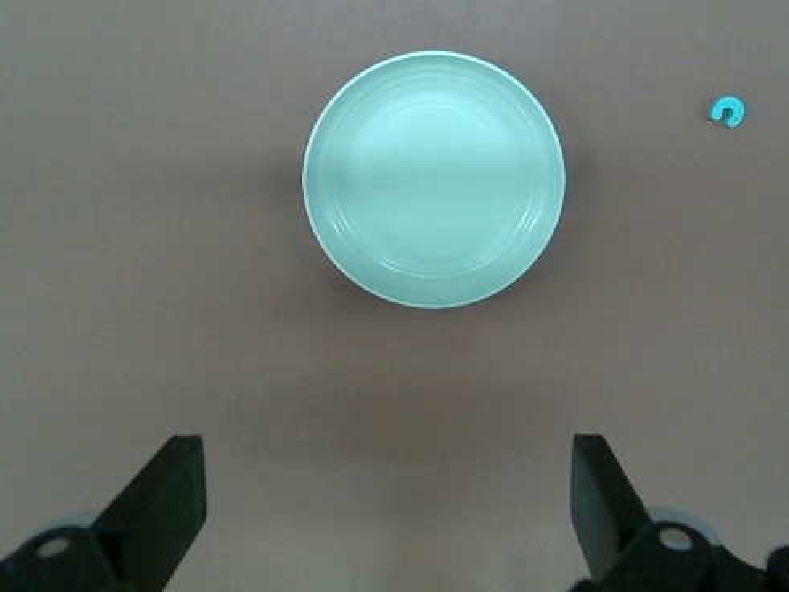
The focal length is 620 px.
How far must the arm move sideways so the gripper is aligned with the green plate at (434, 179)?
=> 1.4 centimeters right
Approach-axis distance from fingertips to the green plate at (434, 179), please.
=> approximately 33.2 centimeters
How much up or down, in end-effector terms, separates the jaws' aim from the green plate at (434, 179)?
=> 6.0 centimeters up
